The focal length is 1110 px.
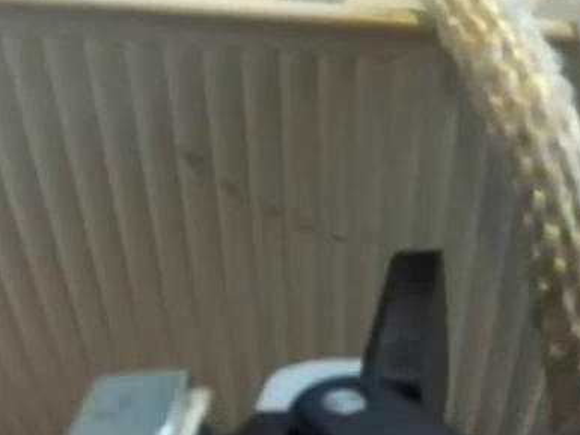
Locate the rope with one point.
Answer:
(555,215)

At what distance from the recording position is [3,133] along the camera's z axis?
0.214 metres

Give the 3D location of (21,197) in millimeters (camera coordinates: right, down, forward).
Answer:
(-49, -4, 227)

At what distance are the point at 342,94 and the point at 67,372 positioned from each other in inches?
4.30

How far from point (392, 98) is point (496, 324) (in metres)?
0.068

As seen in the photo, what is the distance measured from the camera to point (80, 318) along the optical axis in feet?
0.839

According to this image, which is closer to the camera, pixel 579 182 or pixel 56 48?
pixel 579 182

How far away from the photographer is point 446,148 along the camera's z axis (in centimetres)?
20.3

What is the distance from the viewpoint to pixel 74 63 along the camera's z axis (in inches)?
7.84

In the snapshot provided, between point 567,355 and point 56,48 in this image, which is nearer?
point 567,355

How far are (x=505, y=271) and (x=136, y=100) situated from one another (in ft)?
0.265

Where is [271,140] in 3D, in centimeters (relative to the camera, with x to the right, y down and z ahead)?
(-0.3, -1.4, 20.7)

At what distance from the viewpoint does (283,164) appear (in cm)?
21.2

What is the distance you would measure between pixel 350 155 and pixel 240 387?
0.266ft

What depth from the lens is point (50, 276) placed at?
0.802 feet

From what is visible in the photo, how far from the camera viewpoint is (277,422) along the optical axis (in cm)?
12.2

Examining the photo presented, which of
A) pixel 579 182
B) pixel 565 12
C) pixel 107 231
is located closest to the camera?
pixel 579 182

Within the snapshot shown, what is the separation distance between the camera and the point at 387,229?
0.222 metres
